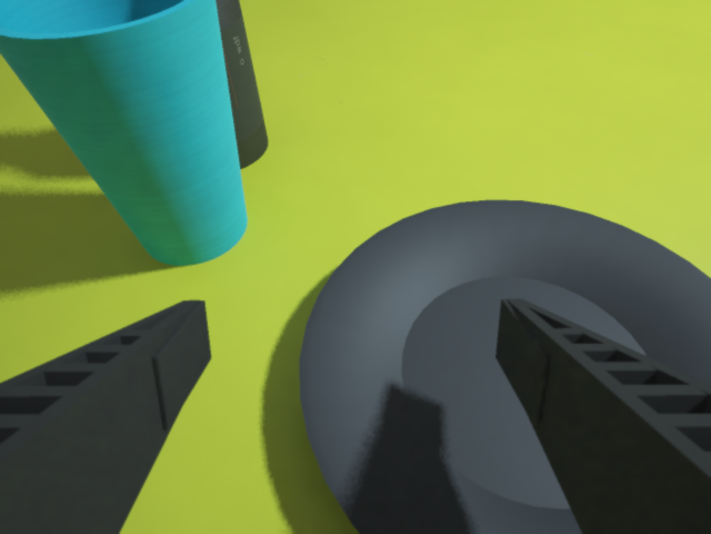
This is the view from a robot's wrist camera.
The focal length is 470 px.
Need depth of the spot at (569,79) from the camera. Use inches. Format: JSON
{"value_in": 11.1}
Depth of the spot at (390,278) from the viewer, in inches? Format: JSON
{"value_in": 6.6}
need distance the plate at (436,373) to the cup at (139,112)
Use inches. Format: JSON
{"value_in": 4.7}
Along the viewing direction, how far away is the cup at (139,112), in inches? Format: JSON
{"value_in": 5.3}
